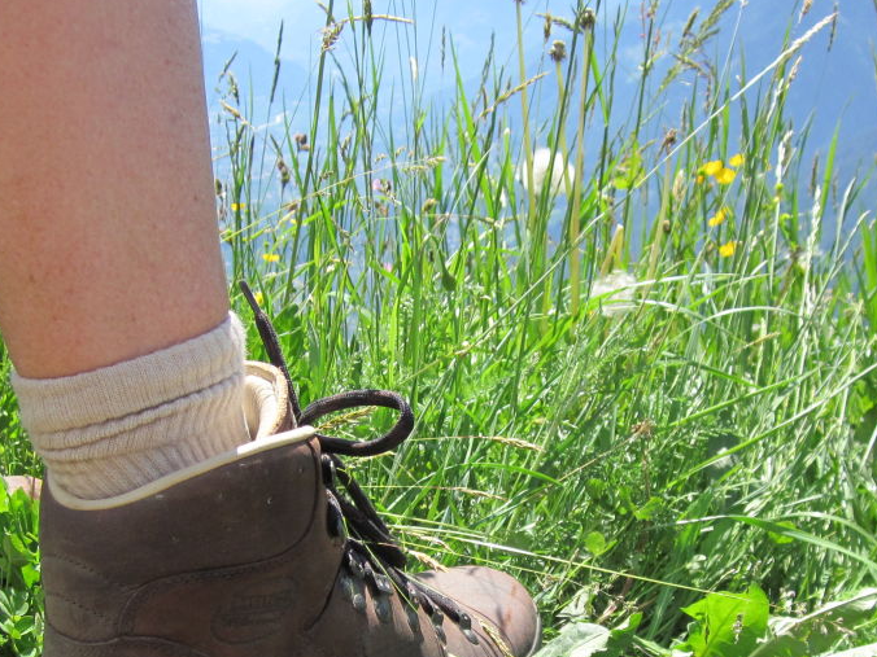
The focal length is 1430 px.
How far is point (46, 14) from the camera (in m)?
0.473
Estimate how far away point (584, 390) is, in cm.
83.6
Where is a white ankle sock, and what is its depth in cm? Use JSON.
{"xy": [139, 416], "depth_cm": 52.6}
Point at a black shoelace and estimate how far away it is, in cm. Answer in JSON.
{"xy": [356, 504], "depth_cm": 66.9}
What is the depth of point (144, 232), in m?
0.508
